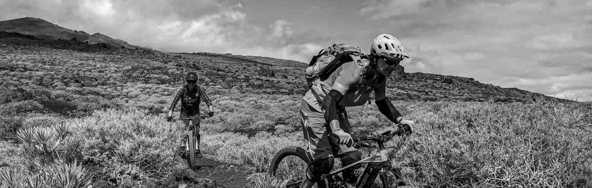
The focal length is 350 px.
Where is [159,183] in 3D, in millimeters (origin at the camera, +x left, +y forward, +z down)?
(1996, 5078, 1319)

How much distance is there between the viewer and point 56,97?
19.5m

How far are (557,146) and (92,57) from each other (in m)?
44.4

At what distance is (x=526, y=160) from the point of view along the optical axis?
167 inches

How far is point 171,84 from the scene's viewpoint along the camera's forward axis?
32.3 m

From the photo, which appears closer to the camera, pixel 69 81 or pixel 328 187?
pixel 328 187

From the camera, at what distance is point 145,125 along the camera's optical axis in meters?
6.37

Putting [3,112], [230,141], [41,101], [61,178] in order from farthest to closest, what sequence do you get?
[41,101]
[3,112]
[230,141]
[61,178]

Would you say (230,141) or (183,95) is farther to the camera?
(230,141)

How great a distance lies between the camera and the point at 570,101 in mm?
6559

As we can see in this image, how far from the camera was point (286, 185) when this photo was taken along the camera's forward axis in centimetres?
421

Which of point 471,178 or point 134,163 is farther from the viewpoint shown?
point 134,163

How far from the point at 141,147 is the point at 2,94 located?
52.3 feet

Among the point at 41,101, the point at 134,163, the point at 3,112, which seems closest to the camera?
the point at 134,163

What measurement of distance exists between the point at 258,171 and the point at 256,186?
9.94 ft

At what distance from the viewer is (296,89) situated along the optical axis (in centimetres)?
3453

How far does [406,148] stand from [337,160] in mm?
1293

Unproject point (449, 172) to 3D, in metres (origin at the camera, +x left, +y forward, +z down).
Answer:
(-2.09, 4.73, 1.07)

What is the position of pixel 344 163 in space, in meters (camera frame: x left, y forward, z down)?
(-0.49, 3.54, 0.70)

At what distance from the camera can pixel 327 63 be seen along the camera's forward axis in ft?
11.6

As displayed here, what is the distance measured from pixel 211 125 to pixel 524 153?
528 inches

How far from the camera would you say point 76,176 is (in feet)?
9.18

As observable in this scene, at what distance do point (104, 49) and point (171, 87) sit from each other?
2408 cm
